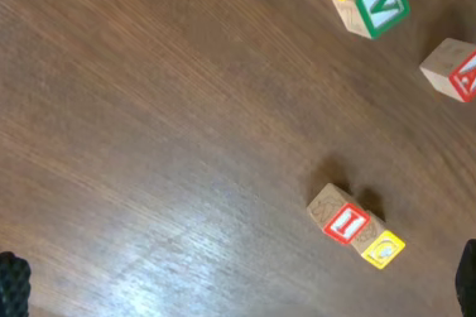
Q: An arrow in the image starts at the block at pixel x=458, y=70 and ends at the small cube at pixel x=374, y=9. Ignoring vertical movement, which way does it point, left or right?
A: Left
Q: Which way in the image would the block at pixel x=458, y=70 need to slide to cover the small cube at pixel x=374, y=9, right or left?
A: Left
